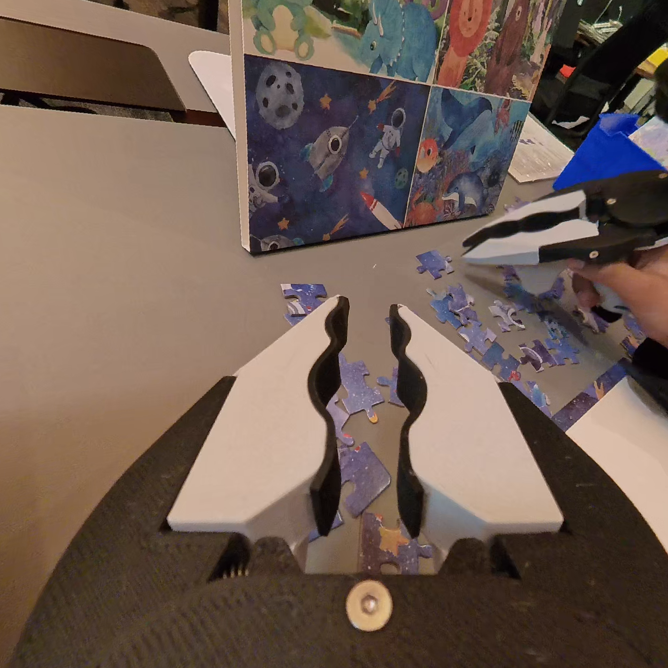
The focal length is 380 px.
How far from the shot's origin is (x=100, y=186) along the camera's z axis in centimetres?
26.6

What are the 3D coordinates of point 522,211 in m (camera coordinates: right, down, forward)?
(0.162, -0.104, 0.310)

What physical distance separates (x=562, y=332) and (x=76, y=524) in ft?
1.229

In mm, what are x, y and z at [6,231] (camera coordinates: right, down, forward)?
(-170, -54, 226)

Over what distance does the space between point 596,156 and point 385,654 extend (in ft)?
2.075

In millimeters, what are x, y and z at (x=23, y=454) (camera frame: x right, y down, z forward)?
(-123, 49, 170)

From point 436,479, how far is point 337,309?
0.235ft

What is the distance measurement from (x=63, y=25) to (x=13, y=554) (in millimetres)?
411

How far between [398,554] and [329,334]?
13.6cm

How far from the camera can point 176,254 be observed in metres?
0.253

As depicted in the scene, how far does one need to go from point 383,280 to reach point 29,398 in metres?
0.220

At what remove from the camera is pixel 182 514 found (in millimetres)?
68

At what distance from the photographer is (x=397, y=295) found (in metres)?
0.296

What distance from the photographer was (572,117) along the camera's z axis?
200.2cm

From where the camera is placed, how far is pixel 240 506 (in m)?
0.068

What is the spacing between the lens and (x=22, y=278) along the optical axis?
0.213 meters

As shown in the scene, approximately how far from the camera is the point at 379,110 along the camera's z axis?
26.9cm

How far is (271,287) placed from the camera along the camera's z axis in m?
0.261
